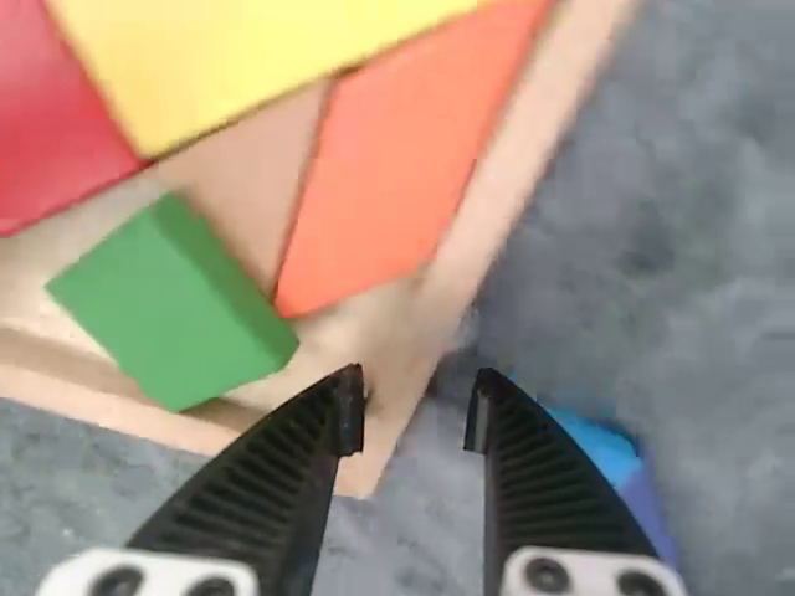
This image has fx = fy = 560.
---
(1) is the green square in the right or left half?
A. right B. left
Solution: B
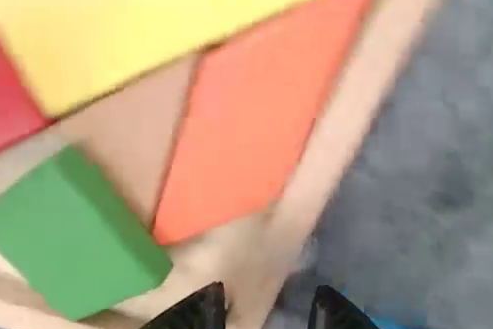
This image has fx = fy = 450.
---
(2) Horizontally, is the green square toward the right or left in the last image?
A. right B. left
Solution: B
